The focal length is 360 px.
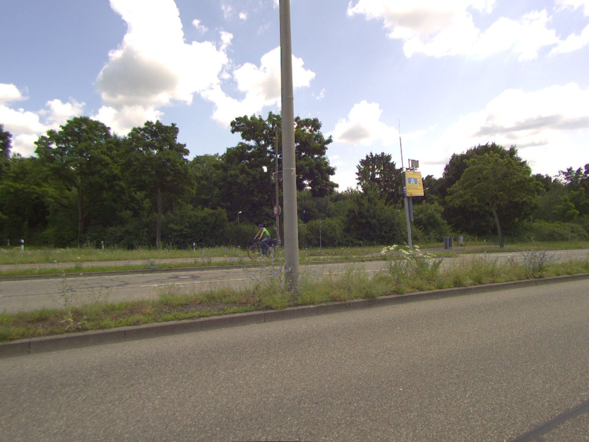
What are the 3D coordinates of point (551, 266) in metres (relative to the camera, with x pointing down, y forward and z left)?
(1.27, 10.90, -7.48)

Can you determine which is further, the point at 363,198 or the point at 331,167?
the point at 363,198

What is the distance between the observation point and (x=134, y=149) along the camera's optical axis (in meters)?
32.6

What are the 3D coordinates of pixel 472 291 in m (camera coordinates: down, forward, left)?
(1.51, 8.32, -4.00)

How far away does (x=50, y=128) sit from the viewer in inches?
1449

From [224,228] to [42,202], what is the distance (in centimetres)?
3160

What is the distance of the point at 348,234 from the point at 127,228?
22.2m

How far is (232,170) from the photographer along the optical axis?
93.1ft

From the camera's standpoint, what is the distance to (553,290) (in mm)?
8792

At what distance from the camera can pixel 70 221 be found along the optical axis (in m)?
40.8

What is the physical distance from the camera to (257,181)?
3072cm

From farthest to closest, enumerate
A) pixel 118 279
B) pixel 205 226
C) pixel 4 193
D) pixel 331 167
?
pixel 4 193 → pixel 205 226 → pixel 331 167 → pixel 118 279

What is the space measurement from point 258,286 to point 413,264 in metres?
4.52

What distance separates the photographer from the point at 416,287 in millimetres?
7790

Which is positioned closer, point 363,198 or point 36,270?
point 36,270

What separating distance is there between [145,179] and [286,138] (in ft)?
90.1

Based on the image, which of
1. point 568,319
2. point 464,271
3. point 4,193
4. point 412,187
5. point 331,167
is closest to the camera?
point 568,319

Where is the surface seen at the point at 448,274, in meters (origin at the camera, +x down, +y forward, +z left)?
(1.19, 8.49, -3.53)

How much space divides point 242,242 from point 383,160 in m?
45.3

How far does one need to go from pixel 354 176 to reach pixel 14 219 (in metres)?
56.1

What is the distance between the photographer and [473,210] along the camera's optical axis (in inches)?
1762

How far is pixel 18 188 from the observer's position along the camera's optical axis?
147 feet
